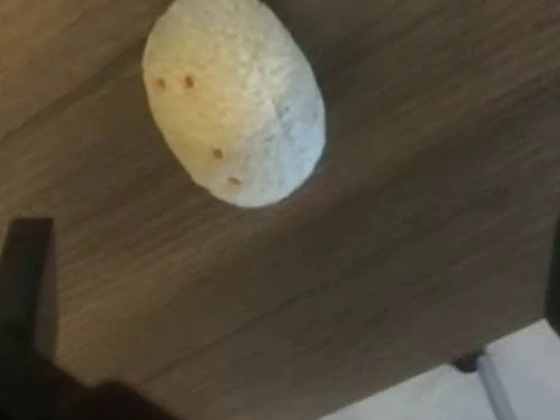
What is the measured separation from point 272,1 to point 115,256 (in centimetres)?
8.9

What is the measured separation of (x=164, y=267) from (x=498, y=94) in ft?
0.336

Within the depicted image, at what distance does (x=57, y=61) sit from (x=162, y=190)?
0.048 metres

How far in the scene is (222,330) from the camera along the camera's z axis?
0.926 ft

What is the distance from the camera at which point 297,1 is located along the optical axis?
0.216 m

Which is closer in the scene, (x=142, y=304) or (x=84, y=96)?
(x=84, y=96)

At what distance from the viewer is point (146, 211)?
25.0 cm

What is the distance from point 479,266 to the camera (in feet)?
0.903

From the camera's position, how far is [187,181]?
0.246 m

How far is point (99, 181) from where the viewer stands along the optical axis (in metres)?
0.243

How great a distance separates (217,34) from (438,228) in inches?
3.89

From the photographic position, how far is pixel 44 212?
9.72 inches

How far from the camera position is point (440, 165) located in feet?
0.825

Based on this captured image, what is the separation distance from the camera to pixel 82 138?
0.766ft

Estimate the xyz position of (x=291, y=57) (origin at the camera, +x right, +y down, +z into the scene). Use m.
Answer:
(0.002, -0.034, 0.204)

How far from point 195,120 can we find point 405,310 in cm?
11.1

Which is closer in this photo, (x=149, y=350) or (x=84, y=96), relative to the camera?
(x=84, y=96)

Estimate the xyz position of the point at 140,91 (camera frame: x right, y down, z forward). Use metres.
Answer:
(-0.035, -0.030, 0.226)

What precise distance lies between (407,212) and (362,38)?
5.7 cm

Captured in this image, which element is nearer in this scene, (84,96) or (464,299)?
(84,96)

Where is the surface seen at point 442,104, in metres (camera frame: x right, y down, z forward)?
(0.041, -0.027, 0.239)
